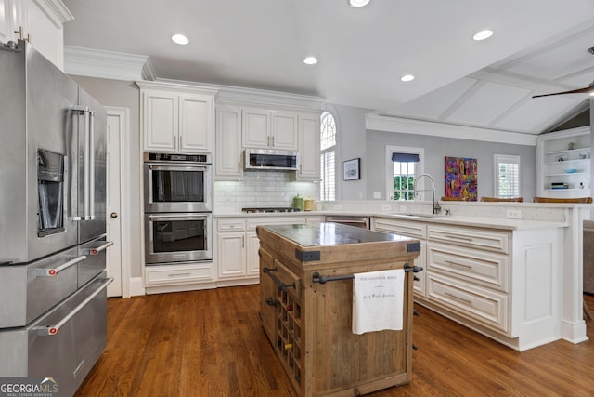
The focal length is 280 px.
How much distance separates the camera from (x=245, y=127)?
155 inches

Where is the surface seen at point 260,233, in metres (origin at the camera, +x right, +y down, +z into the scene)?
(-0.30, 0.29, 2.32)

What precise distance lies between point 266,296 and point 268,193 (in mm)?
2218

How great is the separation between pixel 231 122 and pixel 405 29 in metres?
2.35

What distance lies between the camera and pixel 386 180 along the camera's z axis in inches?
239

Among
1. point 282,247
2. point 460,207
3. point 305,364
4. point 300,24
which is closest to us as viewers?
point 305,364

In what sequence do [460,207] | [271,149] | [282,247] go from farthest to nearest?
1. [271,149]
2. [460,207]
3. [282,247]

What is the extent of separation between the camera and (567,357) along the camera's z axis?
1979 mm

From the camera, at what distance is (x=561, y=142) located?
7.57 metres

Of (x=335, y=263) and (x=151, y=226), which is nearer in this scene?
(x=335, y=263)

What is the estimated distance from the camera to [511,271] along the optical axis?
2.04m

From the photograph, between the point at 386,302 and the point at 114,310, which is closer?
the point at 386,302

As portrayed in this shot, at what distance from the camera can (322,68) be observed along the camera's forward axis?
353 cm

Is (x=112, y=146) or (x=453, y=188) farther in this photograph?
(x=453, y=188)

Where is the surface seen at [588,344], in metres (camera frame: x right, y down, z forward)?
(2.20, 1.10, 2.14)

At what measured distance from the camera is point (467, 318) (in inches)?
93.8

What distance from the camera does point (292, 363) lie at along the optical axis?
5.52 ft

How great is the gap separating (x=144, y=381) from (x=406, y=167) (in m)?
5.95

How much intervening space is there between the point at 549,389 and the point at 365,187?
376cm

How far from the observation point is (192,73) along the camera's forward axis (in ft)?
12.1

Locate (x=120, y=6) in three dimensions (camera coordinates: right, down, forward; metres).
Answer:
(-1.48, -1.60, 2.37)

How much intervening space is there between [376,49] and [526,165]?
7206 mm

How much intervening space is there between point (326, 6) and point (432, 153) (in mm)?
5087
